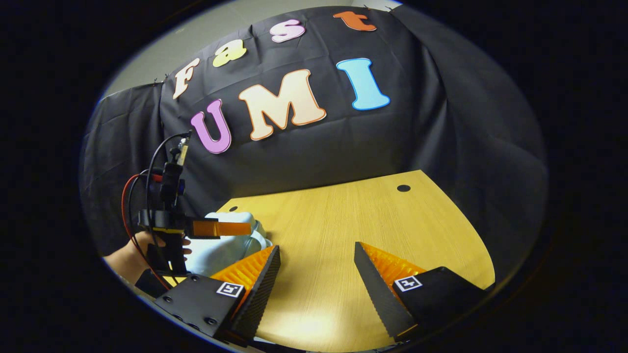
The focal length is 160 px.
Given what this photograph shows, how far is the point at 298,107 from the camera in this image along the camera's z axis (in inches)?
23.90

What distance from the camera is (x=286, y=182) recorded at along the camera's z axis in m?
0.76

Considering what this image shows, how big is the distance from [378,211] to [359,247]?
38.9 cm

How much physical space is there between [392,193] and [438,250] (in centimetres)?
32.3

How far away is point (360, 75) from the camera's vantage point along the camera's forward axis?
20.24 inches

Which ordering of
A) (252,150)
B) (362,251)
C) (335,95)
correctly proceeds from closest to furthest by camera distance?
(362,251) < (335,95) < (252,150)

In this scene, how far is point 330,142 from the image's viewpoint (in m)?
0.66

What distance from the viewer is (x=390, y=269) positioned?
0.294 ft

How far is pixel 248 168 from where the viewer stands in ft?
2.47

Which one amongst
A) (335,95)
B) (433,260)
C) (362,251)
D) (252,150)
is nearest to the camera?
(362,251)

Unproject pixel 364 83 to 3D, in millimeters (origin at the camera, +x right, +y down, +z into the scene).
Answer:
(212, -473, 526)

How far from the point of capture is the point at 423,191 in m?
0.50

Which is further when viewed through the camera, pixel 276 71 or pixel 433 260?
pixel 276 71

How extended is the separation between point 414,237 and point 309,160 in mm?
544

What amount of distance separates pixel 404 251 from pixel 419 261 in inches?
2.14

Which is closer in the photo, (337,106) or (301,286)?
(301,286)

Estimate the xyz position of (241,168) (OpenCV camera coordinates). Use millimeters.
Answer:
(-380, -71, 755)

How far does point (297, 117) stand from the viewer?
0.63m

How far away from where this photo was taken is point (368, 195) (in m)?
0.59

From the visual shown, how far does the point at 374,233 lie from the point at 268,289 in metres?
0.38

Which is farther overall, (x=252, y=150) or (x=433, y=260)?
(x=252, y=150)

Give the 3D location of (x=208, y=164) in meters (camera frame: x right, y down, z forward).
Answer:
(-0.615, -0.105, 0.759)

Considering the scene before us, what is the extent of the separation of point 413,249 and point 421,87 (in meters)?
0.78
